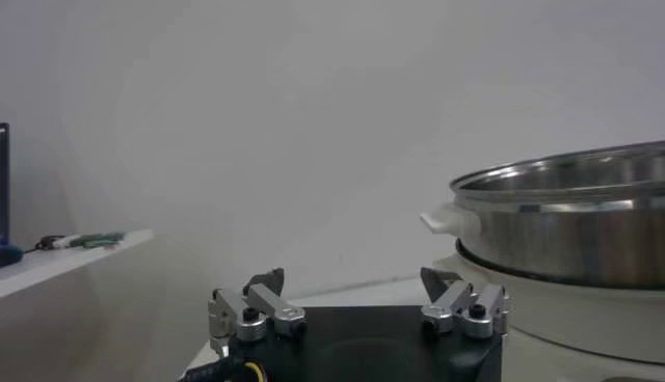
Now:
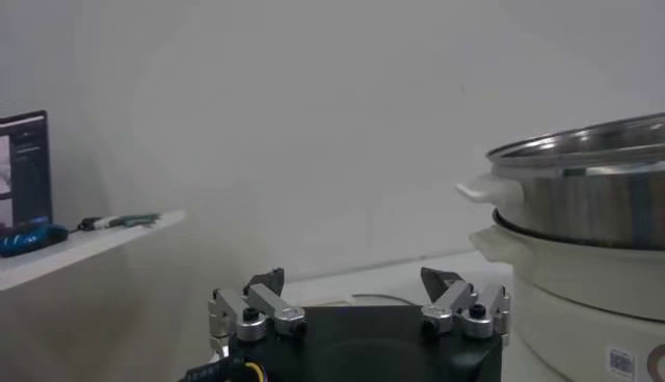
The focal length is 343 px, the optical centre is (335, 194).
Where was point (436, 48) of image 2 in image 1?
[409, 76]
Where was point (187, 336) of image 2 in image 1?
[151, 362]
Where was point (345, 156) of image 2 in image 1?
[319, 178]
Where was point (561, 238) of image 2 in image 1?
[517, 271]
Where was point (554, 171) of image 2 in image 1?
[510, 206]
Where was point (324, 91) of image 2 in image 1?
[299, 114]
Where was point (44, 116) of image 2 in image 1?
[6, 130]
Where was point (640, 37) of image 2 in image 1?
[597, 74]
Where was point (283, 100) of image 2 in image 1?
[257, 121]
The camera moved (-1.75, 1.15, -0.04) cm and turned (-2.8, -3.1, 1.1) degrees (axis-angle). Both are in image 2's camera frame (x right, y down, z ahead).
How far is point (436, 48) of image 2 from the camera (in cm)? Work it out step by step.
In image 1: (409, 76)
Lens distortion: small
Corrected for the turn = (409, 76) rotated by (2.8, 3.1, -1.1) degrees = (428, 54)
Disparity in x = 428 - 436 = -8 px, too small to triangulate
Estimated depth ≈ 65.5 cm
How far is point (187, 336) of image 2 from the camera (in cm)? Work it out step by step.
In image 1: (151, 362)
Lens distortion: small
Corrected for the turn = (151, 362) rotated by (2.8, 3.1, -1.1) degrees = (181, 341)
Disparity in x = 181 - 187 = -6 px, too small to triangulate
Estimated depth ≈ 79.3 cm
